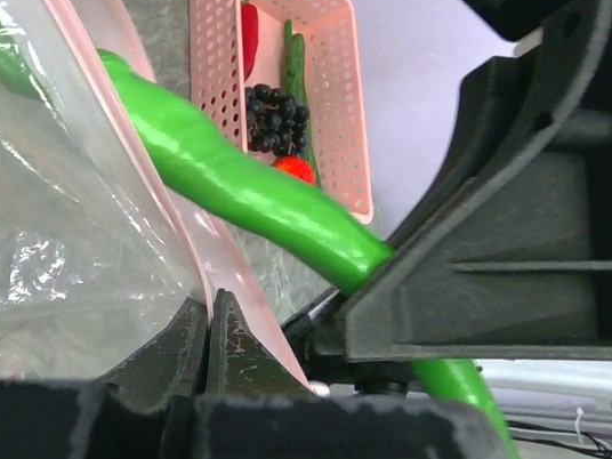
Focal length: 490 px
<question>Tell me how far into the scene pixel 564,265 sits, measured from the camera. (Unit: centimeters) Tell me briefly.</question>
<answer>Measured from the camera, pixel 564,265 is 13.8 cm away.</answer>
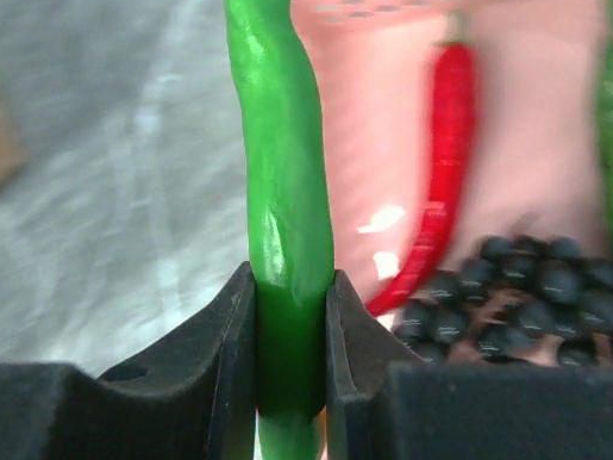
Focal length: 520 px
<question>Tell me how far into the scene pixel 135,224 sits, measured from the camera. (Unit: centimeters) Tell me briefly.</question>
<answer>Measured from the camera, pixel 135,224 is 34.8 cm away.</answer>
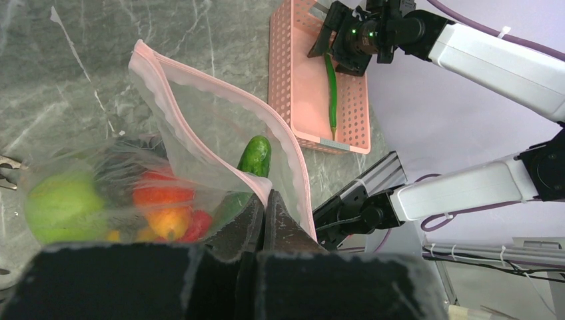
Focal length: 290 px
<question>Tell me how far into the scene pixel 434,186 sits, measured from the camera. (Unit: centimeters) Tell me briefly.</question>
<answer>Measured from the camera, pixel 434,186 is 43.9 cm away.</answer>
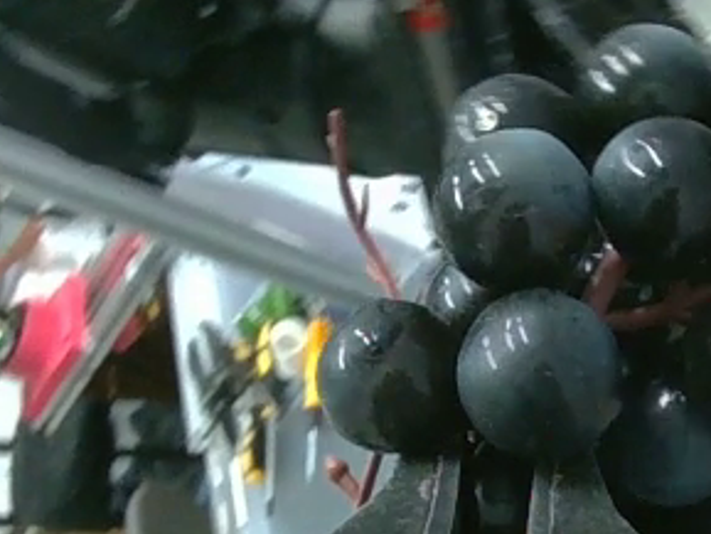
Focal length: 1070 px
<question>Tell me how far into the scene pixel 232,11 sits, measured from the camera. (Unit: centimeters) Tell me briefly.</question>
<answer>Measured from the camera, pixel 232,11 is 27.9 cm away.</answer>
